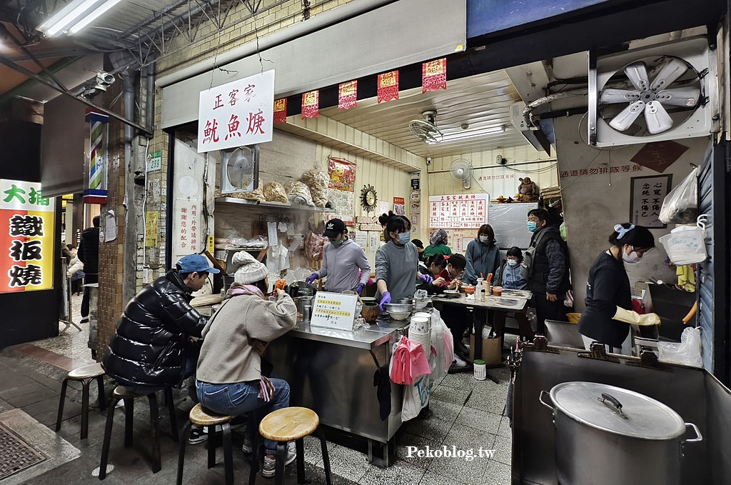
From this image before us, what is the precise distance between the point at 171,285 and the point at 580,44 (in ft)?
11.3

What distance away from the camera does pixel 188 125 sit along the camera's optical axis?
3.98 meters

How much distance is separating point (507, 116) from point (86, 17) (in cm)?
543

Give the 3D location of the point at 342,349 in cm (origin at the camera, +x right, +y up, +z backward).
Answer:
(-19, -89, -290)

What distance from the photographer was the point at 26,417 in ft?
11.3

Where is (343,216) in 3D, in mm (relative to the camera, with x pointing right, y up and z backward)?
(-431, 509, -6875)

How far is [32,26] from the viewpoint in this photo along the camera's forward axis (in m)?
3.70

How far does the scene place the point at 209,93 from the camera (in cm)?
333

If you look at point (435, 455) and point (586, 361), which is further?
point (435, 455)

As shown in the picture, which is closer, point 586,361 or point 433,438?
point 586,361

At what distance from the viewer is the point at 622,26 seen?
208 cm

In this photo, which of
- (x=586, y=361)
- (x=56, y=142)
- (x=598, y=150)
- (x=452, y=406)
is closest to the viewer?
(x=586, y=361)

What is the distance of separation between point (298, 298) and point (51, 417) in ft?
9.04

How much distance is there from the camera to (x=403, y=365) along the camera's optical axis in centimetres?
259

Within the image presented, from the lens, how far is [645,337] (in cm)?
350

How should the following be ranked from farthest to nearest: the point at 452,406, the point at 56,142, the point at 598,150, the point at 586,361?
1. the point at 56,142
2. the point at 598,150
3. the point at 452,406
4. the point at 586,361

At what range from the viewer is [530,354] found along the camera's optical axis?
2.15 meters

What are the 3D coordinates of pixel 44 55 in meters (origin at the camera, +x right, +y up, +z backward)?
(-3.79, 2.21, -4.11)

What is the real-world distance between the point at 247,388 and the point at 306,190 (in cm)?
364

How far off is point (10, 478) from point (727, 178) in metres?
5.10

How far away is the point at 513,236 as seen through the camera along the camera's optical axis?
727 cm

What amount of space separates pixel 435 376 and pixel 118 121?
4804mm
